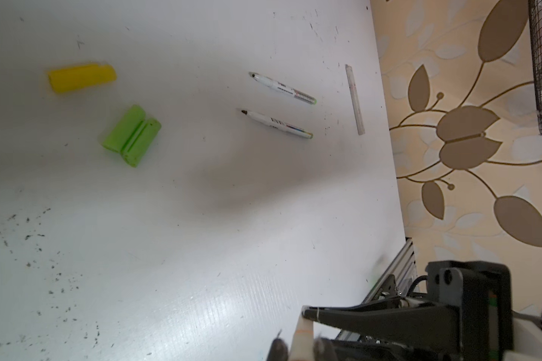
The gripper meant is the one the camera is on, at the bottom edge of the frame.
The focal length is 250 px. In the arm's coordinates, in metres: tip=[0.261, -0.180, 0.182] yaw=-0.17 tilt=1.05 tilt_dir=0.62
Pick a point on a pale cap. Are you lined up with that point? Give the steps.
Pale cap: pixel (301, 354)
Going straight down, the gripper lands at: (129, 307)
Gap right in the picture ≈ -0.009 m (measured in the arm's xy plane; from this camera angle, the point appears right of the landing spot)
Gap up in the picture ≈ 0.004 m
Picture right, in the arm's axes = (cos(yaw), sin(yaw)) = (cos(-0.17), sin(-0.17)) = (0.986, -0.169)
Picture up, in the arm's axes = (-sin(yaw), cos(yaw)) = (0.169, 0.986)
Move = gap right × picture right + gap up × picture up = -0.009 × (0.986, -0.169) + 0.004 × (0.169, 0.986) = (-0.008, 0.005) m
New position = tip + move = (0.261, -0.180) + (-0.008, 0.005) = (0.253, -0.175) m
Distance to move = √((-0.008)² + 0.005²) = 0.009 m
Lined up (within 0.02 m)? 0.009 < 0.02, so yes
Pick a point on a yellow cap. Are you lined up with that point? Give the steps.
Yellow cap: pixel (80, 77)
Going straight down, the gripper lands at: (129, 307)
Gap right in the picture ≈ -0.053 m
Gap up in the picture ≈ 0.153 m
Picture right, in the arm's axes = (cos(yaw), sin(yaw)) = (cos(-0.17), sin(-0.17)) = (0.986, -0.169)
Picture up, in the arm's axes = (-sin(yaw), cos(yaw)) = (0.169, 0.986)
Move = gap right × picture right + gap up × picture up = -0.053 × (0.986, -0.169) + 0.153 × (0.169, 0.986) = (-0.026, 0.160) m
New position = tip + move = (0.261, -0.180) + (-0.026, 0.160) = (0.235, -0.020) m
Distance to move = √((-0.026)² + 0.160²) = 0.162 m
Lined up (within 0.02 m)? 0.162 ≥ 0.02, so no
